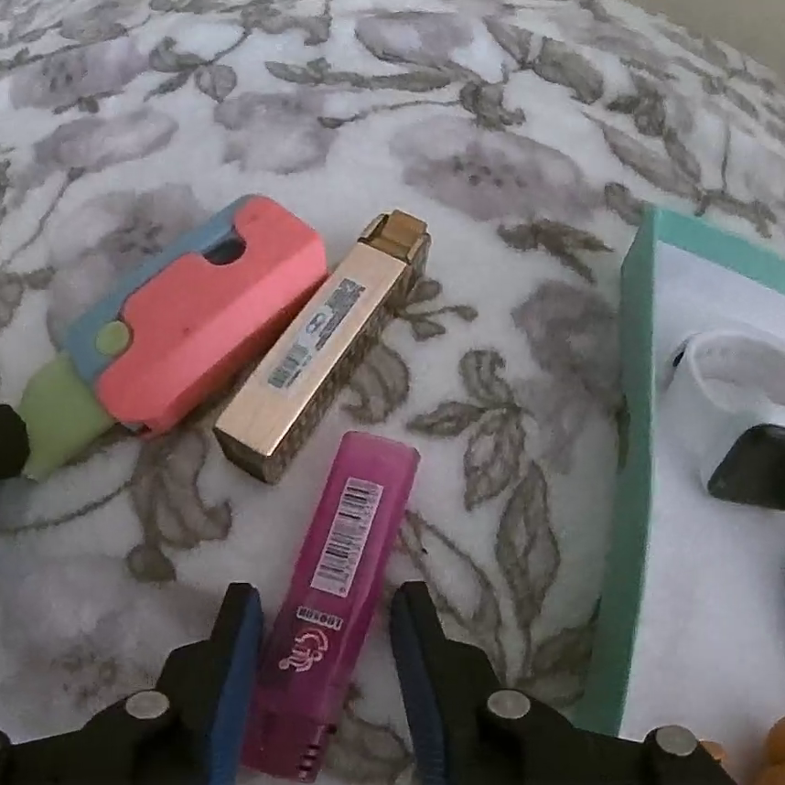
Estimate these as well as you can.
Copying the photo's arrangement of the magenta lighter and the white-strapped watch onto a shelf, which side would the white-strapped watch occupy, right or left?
right
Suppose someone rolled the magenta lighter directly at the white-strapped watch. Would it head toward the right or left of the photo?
right
